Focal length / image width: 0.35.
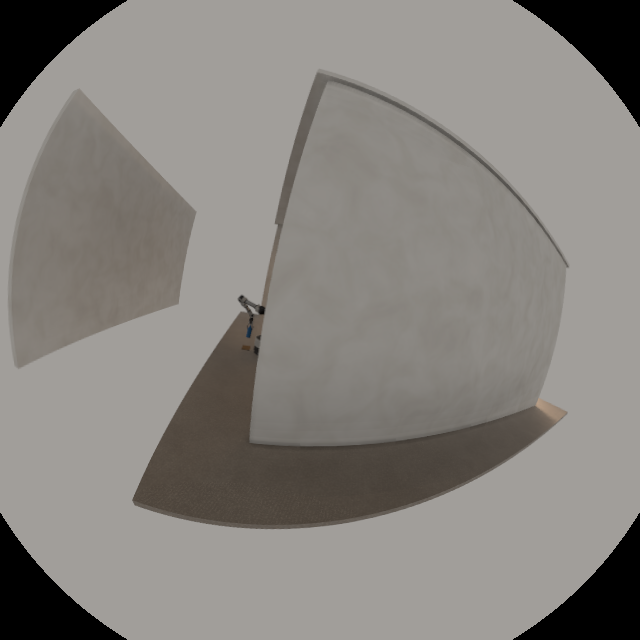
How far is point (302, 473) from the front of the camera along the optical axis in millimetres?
1153

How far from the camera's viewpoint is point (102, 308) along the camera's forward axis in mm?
2158

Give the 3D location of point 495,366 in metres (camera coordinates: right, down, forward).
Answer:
(1.882, 0.499, 1.865)

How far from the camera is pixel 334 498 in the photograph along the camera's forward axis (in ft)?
3.225

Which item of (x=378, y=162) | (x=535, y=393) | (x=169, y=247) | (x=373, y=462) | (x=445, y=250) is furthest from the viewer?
(x=169, y=247)

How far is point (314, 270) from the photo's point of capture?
48.66 inches

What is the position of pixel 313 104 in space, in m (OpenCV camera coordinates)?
(-0.056, -1.850, 1.301)

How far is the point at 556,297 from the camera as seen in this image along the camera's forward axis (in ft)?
7.278

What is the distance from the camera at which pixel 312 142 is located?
1.082 m

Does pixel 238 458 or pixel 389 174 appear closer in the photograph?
pixel 238 458

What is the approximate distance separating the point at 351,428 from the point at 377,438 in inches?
11.43

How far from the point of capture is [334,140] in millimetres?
1108

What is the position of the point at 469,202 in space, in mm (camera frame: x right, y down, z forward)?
(1270, -999, 1434)

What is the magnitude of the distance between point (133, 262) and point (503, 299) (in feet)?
17.058

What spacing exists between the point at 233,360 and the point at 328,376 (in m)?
1.799

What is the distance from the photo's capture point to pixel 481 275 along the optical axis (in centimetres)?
158.0

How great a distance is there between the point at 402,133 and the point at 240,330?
416.7cm

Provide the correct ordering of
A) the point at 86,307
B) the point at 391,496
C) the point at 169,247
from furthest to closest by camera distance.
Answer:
1. the point at 169,247
2. the point at 86,307
3. the point at 391,496

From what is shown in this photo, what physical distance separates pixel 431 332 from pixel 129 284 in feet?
14.234

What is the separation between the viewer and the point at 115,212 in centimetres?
194.4

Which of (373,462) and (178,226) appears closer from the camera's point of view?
(373,462)

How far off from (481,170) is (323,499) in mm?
2907

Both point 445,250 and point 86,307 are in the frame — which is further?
point 86,307
